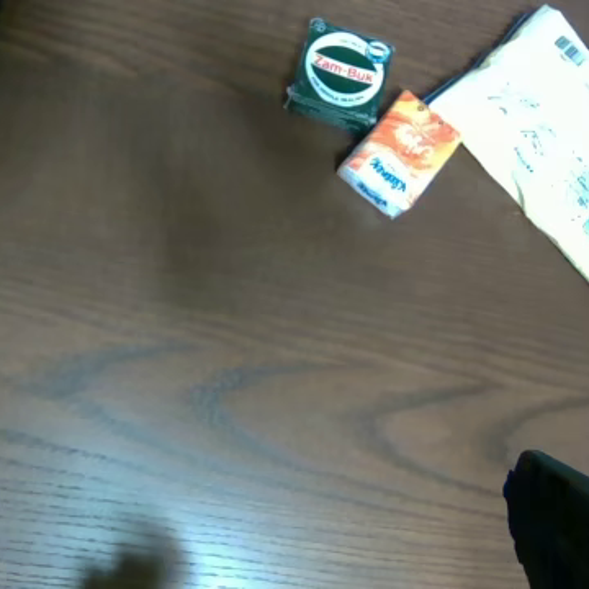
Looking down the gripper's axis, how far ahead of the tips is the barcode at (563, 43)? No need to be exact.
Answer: 14 inches ahead.
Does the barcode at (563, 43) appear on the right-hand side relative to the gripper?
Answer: Yes
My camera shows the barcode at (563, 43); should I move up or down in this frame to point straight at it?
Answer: In the picture, up.
